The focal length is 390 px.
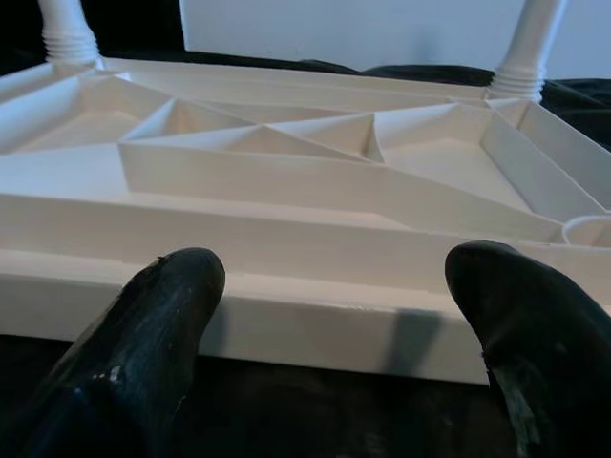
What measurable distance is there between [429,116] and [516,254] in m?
0.210

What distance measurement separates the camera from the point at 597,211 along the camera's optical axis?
0.547ft

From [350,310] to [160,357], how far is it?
74mm

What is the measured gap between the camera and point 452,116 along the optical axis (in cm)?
28.0

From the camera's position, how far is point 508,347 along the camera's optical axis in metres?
0.075

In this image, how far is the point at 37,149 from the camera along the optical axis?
0.820 feet

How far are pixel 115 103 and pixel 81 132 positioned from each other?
0.046 meters

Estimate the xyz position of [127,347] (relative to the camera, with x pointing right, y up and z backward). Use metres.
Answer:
(-0.028, -0.020, -0.060)

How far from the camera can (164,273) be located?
7.6cm

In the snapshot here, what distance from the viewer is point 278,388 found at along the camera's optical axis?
0.137 metres

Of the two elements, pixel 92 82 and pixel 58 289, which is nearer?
pixel 58 289

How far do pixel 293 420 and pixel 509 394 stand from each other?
0.077 m

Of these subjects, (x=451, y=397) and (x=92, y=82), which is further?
(x=92, y=82)

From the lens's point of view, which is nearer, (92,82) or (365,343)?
(365,343)

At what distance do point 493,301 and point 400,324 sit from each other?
0.051 metres

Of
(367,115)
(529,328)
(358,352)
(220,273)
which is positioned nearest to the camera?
(529,328)

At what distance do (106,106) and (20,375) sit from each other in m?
0.242

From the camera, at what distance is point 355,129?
0.809 ft

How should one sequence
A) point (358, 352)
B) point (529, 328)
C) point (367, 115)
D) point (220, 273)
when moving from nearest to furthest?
point (529, 328)
point (220, 273)
point (358, 352)
point (367, 115)

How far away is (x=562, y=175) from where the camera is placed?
0.643 ft

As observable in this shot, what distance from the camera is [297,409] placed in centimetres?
13.1

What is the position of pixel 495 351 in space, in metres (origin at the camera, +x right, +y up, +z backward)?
(0.039, -0.027, -0.079)

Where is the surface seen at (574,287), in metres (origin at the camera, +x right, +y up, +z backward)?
(0.048, -0.012, -0.069)
